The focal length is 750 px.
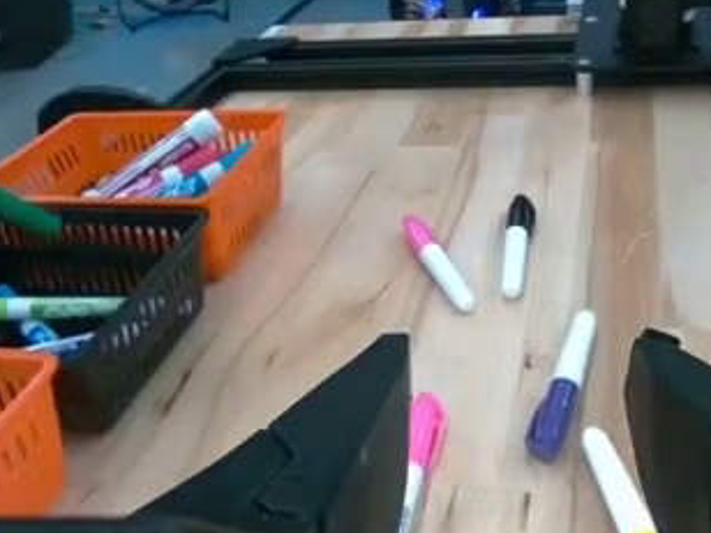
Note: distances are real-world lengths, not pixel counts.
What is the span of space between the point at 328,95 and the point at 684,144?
294mm

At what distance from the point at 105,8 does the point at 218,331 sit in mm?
4440

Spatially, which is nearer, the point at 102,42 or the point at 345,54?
the point at 345,54

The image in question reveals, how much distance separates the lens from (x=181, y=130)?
1.505 feet

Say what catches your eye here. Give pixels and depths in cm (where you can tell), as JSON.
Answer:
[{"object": "black bin", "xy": [12, 294]}, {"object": "purple marker", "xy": [559, 386], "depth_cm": 29.0}, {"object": "pink marker", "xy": [416, 444]}]

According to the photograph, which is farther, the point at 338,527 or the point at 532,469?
the point at 532,469

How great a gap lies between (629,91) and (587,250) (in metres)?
0.221

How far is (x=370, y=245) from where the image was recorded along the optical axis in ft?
1.383

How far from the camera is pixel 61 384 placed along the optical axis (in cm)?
31.5

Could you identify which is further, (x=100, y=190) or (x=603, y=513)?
(x=100, y=190)

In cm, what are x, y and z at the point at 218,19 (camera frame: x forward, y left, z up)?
(410.8, 72.6, 133.2)

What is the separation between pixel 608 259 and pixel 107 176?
0.326m

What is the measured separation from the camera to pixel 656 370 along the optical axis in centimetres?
9.0

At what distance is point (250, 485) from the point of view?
65 mm

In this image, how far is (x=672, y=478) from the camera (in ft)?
0.280

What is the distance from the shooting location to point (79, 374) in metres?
0.307

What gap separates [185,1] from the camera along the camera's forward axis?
13.844 ft

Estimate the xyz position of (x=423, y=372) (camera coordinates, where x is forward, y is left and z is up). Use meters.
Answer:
(0.328, -0.031, -0.046)
